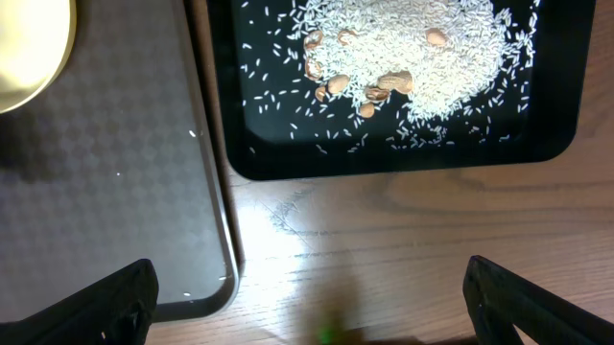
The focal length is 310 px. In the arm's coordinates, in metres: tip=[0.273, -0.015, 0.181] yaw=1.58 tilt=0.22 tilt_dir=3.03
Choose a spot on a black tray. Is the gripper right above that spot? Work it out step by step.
Black tray: at (267, 156)
Where the gripper would land: (299, 170)
Offset right in the picture ≈ -0.030 m
Offset up in the picture ≈ 0.007 m
Picture right, in the arm's axes = (cos(yaw), sin(yaw)) = (cos(1.58), sin(1.58)) = (-0.009, 1.000)
Picture up, in the arm's axes = (-sin(yaw), cos(yaw)) = (-1.000, -0.009)
Move = offset right × picture right + offset up × picture up = -0.030 × (-0.009, 1.000) + 0.007 × (-1.000, -0.009) = (-0.007, -0.030) m
Target = tip + move = (0.273, -0.015) + (-0.007, -0.030) = (0.266, -0.045) m
Length of the move = √((-0.007)² + (-0.030)²) = 0.031 m
Lined up (within 0.02 m)? 0.031 ≥ 0.02, so no
